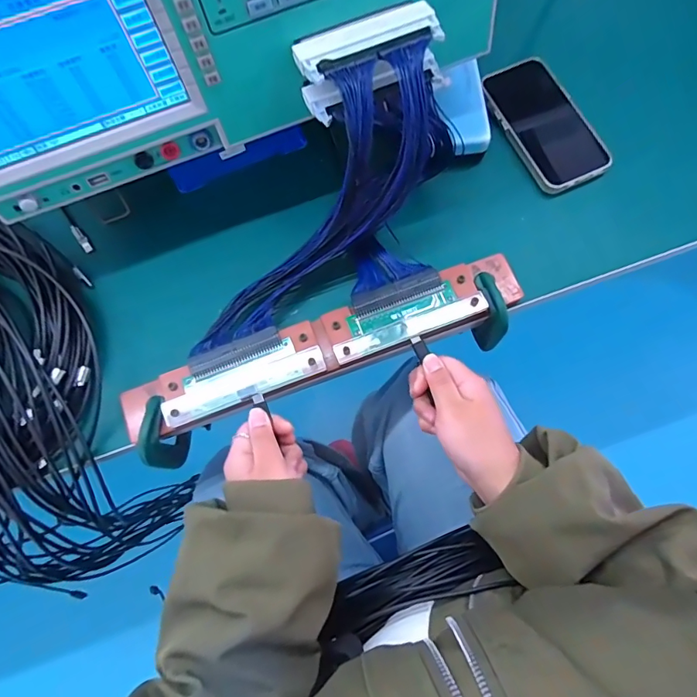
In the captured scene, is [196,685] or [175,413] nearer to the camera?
[196,685]

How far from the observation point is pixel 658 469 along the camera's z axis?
176.5cm

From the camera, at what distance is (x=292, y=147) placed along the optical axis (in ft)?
1.51

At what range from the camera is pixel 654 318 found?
1.68 metres

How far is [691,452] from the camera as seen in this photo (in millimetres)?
1675

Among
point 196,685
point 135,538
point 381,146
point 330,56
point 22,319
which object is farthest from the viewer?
point 135,538

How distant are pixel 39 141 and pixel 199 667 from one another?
0.37m

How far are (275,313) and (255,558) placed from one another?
0.21 meters

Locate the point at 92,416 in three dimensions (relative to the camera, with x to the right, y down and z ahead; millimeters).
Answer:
(-223, 59, 396)

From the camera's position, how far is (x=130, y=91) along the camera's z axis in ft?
1.04

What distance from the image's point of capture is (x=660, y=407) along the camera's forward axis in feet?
5.72

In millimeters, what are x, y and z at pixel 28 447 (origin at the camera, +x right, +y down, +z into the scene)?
(-265, 82, 377)

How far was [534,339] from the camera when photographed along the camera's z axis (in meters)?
2.04

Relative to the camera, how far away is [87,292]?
43.4cm

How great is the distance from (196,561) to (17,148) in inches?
12.36

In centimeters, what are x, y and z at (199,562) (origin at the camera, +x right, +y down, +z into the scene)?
(-10.3, 14.8, 31.4)

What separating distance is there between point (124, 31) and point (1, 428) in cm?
31.4

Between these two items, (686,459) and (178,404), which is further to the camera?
(686,459)

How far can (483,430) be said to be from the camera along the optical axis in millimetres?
342

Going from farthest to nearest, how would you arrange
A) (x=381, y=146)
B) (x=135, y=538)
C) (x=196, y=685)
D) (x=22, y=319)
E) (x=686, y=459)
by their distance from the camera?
1. (x=686, y=459)
2. (x=135, y=538)
3. (x=22, y=319)
4. (x=381, y=146)
5. (x=196, y=685)

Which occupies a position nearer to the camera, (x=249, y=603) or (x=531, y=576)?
(x=249, y=603)

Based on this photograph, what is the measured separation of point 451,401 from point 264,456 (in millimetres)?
152

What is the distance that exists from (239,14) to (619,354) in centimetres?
192.6
